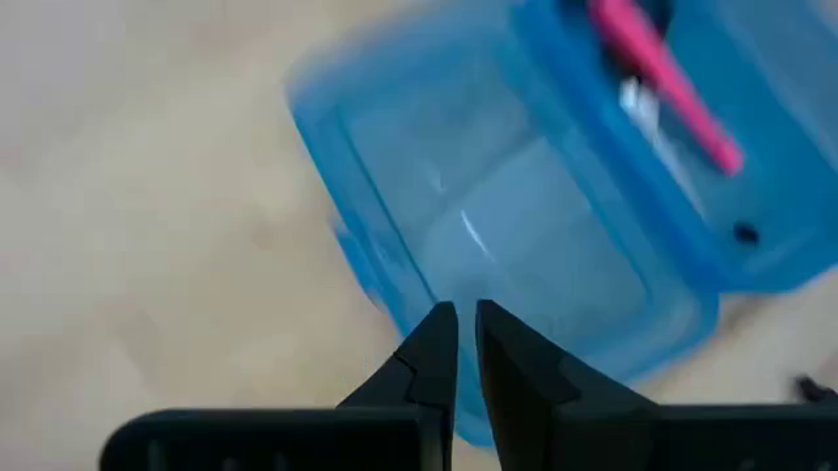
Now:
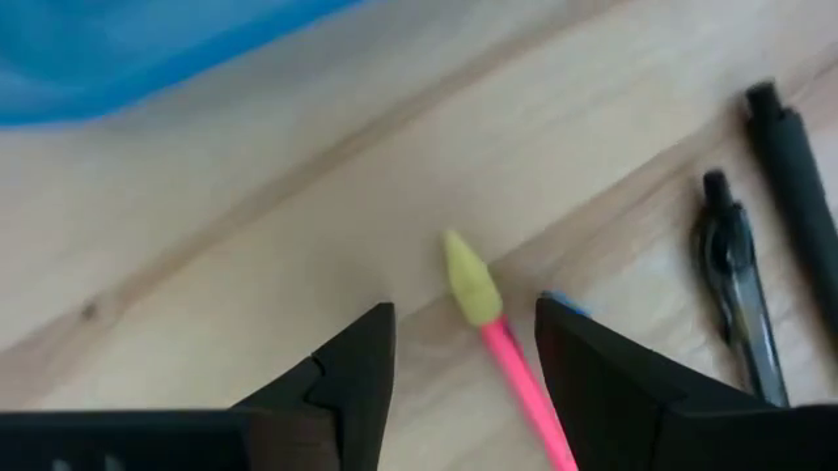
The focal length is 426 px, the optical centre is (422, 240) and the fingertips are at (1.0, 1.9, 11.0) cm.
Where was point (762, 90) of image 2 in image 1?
[805, 381]
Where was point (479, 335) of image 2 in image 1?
out of view
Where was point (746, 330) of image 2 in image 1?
out of view
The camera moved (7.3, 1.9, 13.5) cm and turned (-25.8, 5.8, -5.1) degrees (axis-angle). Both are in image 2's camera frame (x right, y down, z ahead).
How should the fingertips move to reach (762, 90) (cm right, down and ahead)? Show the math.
Same point in image 1: (805, 381)
Lens distortion: small
Corrected for the turn = (805, 381) rotated by (25.8, -5.8, 5.1) degrees = (712, 208)
Parallax in y = 208 - 90 = 118 px
Pixels from centre = 208 - 240 = -32 px
Depth = (focal length · move down - pixels from centre · move ahead) / parallax = (426 · 1.9 - (-32) · 13.5) / 118 = (809.4 - (-432)) / 118 = 1241.4 / 118 = 10.5 cm
Right of the camera ≈ 8.5 cm
Down from the camera ≈ -3.8 cm
From the fingertips = (right, down, depth) - fingertips = (8.5, -3.8, 10.5) - (1.0, 1.9, 11.0) = (7.5, -5.7, -0.5) cm
Between the fingers? no
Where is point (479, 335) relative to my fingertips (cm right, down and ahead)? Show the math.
Same point in image 1: out of view, so can't triangulate
Depth by eye ≈ 10.9 cm
Right of the camera = (x - centre x) · depth / focal length = (479 - 422) · 10.9 / 426 = 1.5 cm
Down from the camera = (y - centre y) · depth / focal length = (335 - 240) · 10.9 / 426 = 2.4 cm
From the fingertips = (right, down, depth) - fingertips = (1.5, 2.4, 10.9) - (1.0, 1.9, 11.0) = (0.5, 0.5, -0.1) cm
Between the fingers? yes
